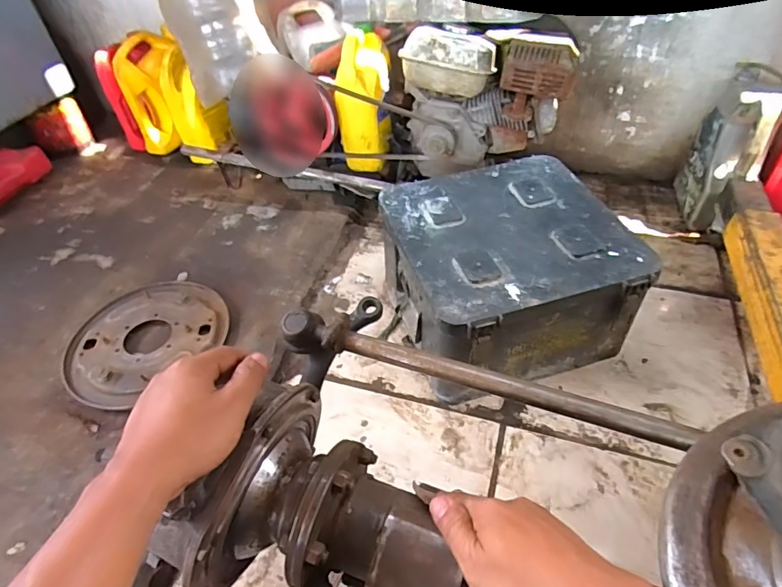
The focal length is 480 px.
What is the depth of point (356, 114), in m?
1.035
